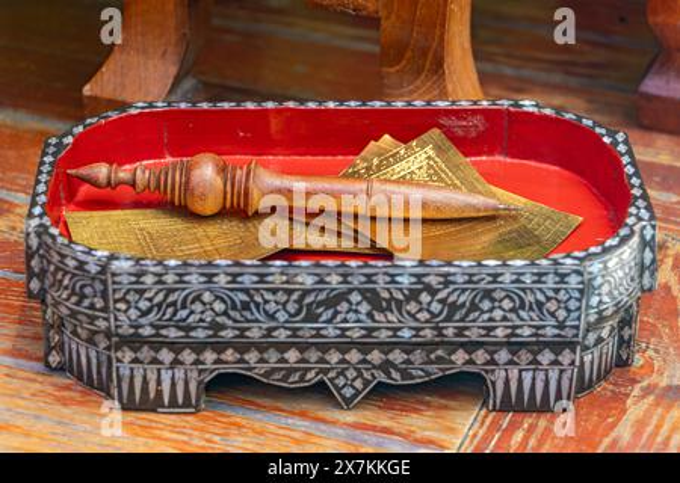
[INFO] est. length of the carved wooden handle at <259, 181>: 0.9 feet
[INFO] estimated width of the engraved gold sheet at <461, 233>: 0.2 feet
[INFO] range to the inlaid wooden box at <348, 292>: 4.1 feet
